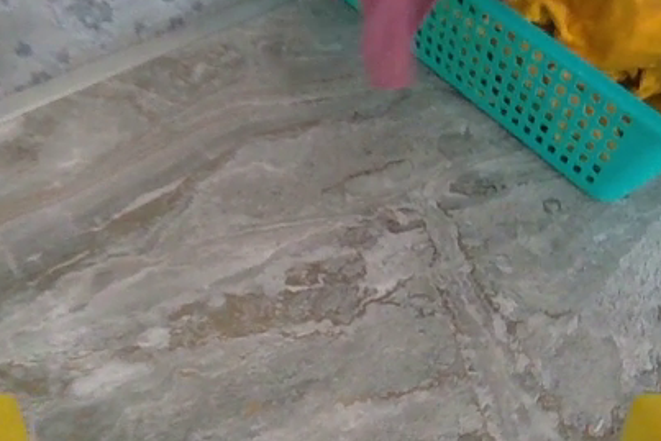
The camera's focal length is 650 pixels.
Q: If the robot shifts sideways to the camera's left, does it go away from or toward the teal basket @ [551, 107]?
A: away from
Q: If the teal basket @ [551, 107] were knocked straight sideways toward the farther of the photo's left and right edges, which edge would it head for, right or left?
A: left
